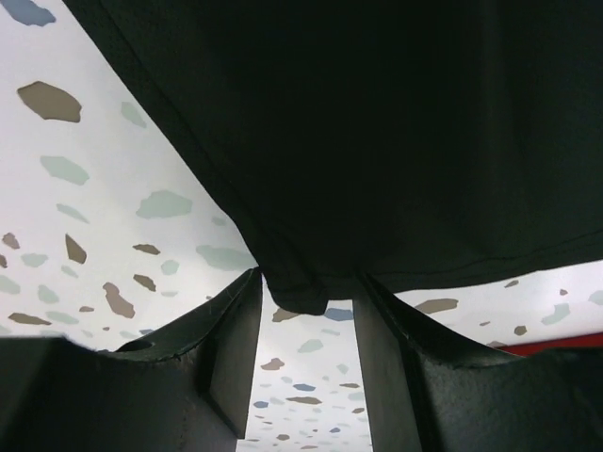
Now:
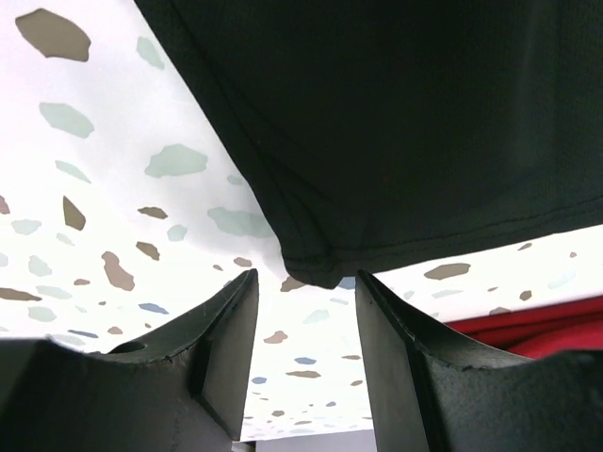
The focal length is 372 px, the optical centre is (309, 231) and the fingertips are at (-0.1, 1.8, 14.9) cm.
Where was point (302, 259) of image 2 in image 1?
[288, 289]
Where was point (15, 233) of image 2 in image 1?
[24, 265]
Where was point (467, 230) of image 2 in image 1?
[451, 267]
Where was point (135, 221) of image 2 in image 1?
[131, 256]
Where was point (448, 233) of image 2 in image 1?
[431, 269]
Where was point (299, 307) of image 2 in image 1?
[292, 337]
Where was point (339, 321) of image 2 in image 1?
[333, 351]
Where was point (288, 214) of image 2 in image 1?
[272, 250]
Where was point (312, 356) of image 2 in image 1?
[310, 383]
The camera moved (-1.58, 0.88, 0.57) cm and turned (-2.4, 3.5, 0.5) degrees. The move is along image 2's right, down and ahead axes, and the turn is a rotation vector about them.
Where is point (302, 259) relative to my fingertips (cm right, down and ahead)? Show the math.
In image 1: (288, 289)
Lens distortion: small
With the camera's turn undone = (288, 289) rotated by (2.4, -3.5, -0.5) degrees = (266, 274)
Disparity in x = 266 - 302 = -36 px
Pixels from centre = 266 - 309 = -43 px
Depth = (focal length * move right - pixels from centre * move ahead) / disparity = (372 * (-1.58) - (-43) * 0.57) / (-36) = (-587.76 - (-24.51)) / (-36) = -563.25 / (-36) = 15.6 cm
Right of the camera = (x - centre x) * depth / focal length = (302 - 309) * 15.6 / 372 = -0.3 cm
Down from the camera = (y - centre y) * depth / focal length = (259 - 231) * 15.6 / 372 = 1.2 cm
From the fingertips = (right, down, depth) - fingertips = (-0.3, 1.2, 15.6) - (-0.1, 1.8, 14.9) = (-0.2, -0.6, 0.7) cm
Between the fingers? maybe
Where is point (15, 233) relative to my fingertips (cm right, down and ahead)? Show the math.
In image 1: (24, 265)
Lens distortion: small
With the camera's turn undone = (24, 265) rotated by (2.4, -3.5, -0.5) degrees = (-13, 253)
Disparity in x = -13 - 15 = -28 px
Pixels from centre = -13 - 309 = -322 px
Depth = (focal length * move right - pixels from centre * move ahead) / disparity = (372 * (-1.58) - (-322) * 0.57) / (-28) = (-587.76 - (-183.54)) / (-28) = -404.22 / (-28) = 14.4 cm
Right of the camera = (x - centre x) * depth / focal length = (15 - 309) * 14.4 / 372 = -11.4 cm
Down from the camera = (y - centre y) * depth / focal length = (233 - 231) * 14.4 / 372 = 0.1 cm
From the fingertips = (right, down, depth) - fingertips = (-11.4, 0.1, 14.4) - (-0.1, 1.8, 14.9) = (-11.3, -1.7, -0.5) cm
Between the fingers? no
